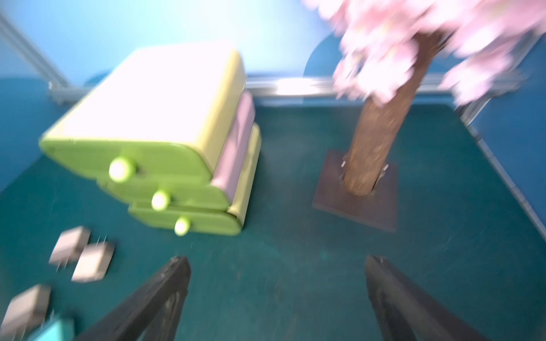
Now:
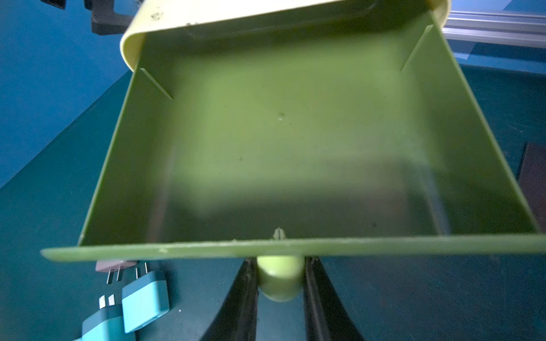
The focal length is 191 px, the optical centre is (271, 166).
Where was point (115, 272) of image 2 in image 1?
[20, 334]
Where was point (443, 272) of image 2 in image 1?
[275, 243]
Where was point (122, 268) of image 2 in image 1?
[27, 327]
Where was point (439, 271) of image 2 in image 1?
[274, 243]
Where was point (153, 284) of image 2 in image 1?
[56, 325]
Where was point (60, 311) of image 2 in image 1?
out of view
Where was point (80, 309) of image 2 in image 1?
out of view
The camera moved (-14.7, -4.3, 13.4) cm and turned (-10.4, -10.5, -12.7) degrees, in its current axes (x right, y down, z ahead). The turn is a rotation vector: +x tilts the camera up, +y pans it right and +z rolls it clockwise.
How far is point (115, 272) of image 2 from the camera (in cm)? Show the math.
In image 1: (20, 334)
Lens distortion: small, but non-square pixels can throw off triangulation
Estimated depth ≈ 26.7 cm
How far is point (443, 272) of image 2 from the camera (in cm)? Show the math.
In image 1: (275, 243)
Lens distortion: small, but non-square pixels can throw off triangulation
Estimated depth ≈ 22.0 cm
